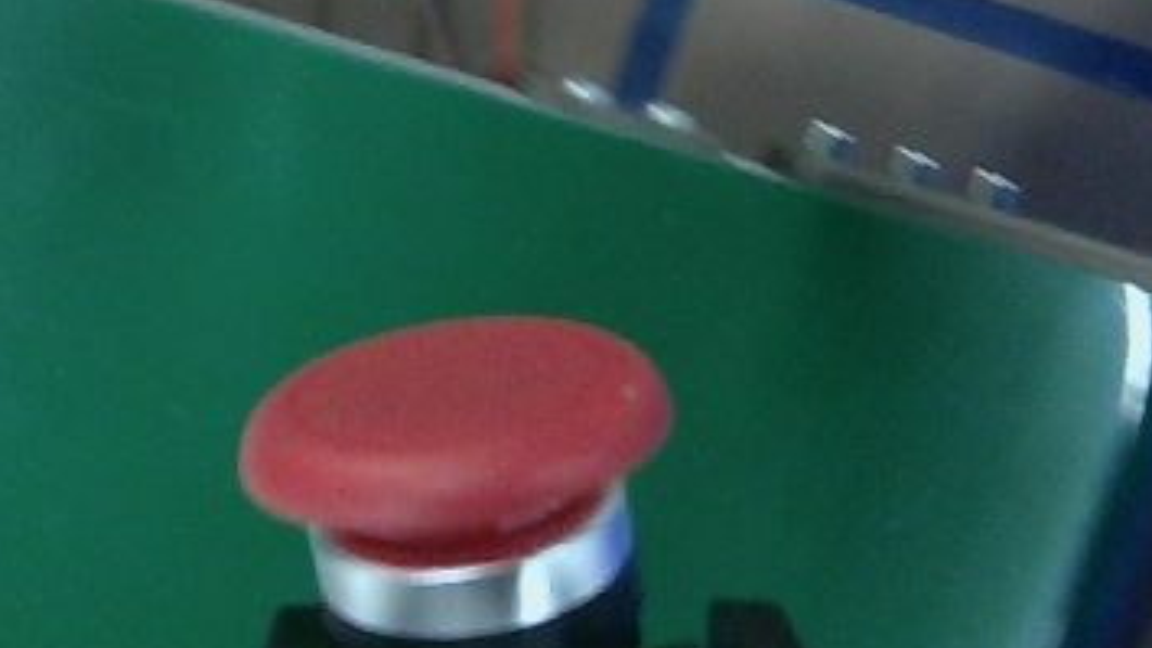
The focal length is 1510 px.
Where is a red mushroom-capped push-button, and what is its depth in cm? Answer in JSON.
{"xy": [440, 444], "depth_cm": 14.3}
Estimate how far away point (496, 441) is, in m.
0.143
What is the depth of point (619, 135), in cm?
24.2
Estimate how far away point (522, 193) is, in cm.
24.3
